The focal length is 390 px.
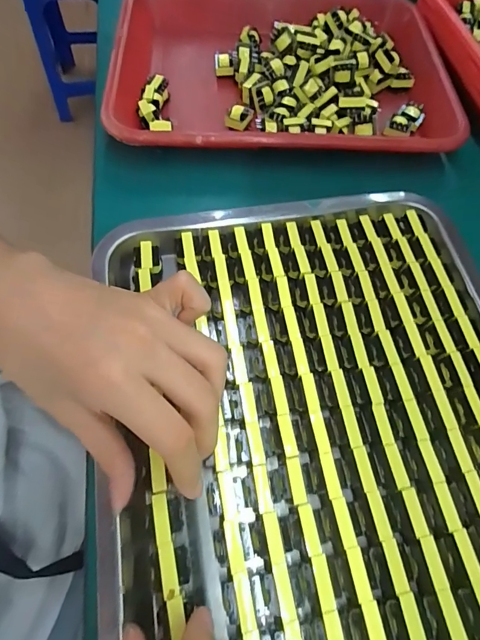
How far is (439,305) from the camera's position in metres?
0.290

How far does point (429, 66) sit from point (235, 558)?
476 millimetres

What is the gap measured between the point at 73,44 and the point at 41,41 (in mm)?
223

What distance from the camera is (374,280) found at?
0.297 metres

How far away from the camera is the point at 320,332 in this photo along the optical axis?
0.902ft

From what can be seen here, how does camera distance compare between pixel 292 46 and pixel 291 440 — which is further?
pixel 292 46

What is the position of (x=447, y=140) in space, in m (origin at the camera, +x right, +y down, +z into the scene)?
(0.188, -0.162, 0.338)

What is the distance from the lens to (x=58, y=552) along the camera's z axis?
349mm

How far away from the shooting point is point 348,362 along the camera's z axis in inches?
10.59

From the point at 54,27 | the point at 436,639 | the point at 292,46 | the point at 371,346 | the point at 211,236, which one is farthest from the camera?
the point at 54,27

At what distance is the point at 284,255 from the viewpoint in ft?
0.988

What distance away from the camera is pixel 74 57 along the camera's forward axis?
1526mm

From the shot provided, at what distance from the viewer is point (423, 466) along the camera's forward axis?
240 millimetres

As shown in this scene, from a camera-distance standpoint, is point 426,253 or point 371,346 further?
point 426,253

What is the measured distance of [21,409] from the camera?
35.5cm

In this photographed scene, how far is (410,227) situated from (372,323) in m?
0.101

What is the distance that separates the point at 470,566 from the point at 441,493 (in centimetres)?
3.7

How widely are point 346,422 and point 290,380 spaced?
1.69 inches

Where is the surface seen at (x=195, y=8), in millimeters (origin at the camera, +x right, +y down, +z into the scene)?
(-49, -360, 436)

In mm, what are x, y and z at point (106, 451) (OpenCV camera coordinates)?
(-71, 71, 221)

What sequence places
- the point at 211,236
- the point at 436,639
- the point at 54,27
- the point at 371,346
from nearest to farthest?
the point at 436,639 → the point at 371,346 → the point at 211,236 → the point at 54,27

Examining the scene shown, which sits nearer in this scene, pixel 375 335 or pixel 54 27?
pixel 375 335

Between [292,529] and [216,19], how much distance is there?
20.56 inches
